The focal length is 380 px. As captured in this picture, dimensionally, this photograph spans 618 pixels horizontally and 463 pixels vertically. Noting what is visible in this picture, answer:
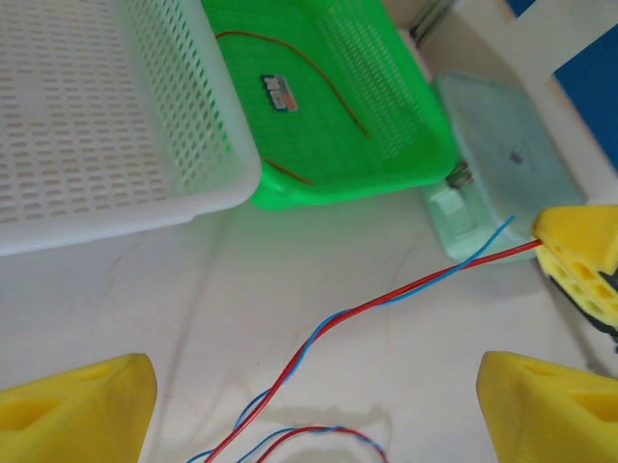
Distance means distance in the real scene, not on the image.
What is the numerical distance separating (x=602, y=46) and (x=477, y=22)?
20.7cm

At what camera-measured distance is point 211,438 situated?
0.287 m

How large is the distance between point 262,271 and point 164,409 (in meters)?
0.140

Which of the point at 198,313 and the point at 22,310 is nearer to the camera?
the point at 22,310

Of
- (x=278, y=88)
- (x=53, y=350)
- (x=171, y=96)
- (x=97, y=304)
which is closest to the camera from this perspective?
(x=53, y=350)

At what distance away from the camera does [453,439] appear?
15.03 inches

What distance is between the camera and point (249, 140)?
28.4cm

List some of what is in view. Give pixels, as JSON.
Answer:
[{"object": "brown-orange wire", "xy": [328, 81]}]

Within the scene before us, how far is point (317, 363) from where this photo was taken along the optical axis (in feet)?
1.146

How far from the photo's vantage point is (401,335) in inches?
15.96

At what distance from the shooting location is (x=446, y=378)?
0.409 meters

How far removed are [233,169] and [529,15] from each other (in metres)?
0.582

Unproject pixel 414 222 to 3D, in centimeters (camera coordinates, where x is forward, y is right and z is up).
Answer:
(48.7, 13.5, 1.1)

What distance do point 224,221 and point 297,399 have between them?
0.575 ft

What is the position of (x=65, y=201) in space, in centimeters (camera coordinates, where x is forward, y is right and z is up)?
(30.3, -19.7, 2.4)

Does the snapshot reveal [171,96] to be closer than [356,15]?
Yes

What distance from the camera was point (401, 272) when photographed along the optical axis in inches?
17.38

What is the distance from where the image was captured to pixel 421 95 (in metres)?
0.441
